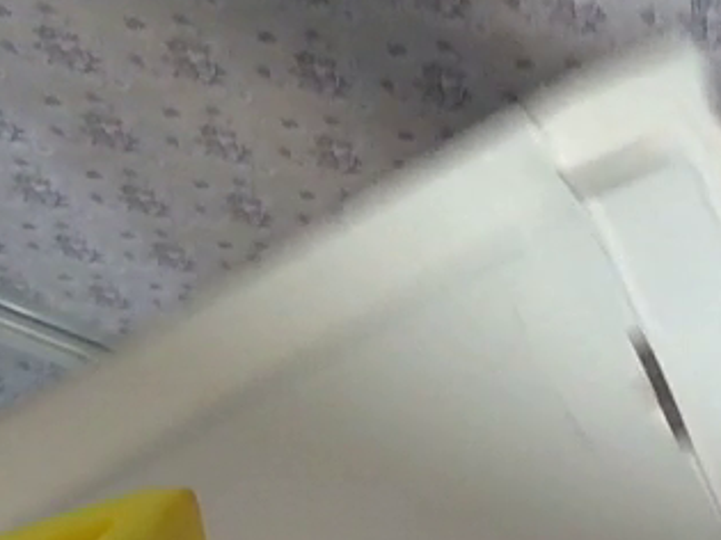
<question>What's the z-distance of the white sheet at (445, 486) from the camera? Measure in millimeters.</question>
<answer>222 millimeters</answer>
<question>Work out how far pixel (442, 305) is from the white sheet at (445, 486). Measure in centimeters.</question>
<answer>5.1 centimeters</answer>
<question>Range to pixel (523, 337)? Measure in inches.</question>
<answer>8.1 inches</answer>
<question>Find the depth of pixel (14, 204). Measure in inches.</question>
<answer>32.0 inches</answer>
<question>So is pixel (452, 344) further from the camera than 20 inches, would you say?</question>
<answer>Nope</answer>
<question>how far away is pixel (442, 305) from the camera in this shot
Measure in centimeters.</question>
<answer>19.7 centimeters</answer>
